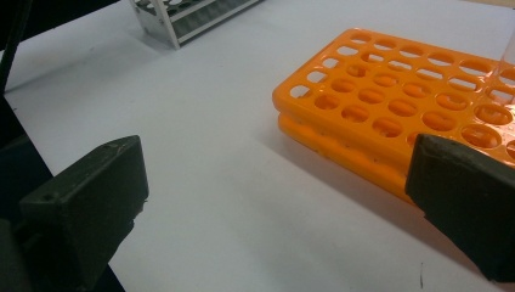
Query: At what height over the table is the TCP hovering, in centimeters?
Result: ~8.8 cm
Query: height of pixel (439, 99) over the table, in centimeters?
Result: ~4.8 cm
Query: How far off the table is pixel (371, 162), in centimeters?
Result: ~3.0 cm
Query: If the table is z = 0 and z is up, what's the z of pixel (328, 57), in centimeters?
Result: ~4.9 cm
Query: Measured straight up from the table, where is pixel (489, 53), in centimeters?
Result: ~0.0 cm
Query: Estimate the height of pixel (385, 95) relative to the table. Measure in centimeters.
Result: ~4.9 cm
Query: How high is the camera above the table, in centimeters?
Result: ~17.9 cm
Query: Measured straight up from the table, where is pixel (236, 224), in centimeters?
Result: ~0.0 cm
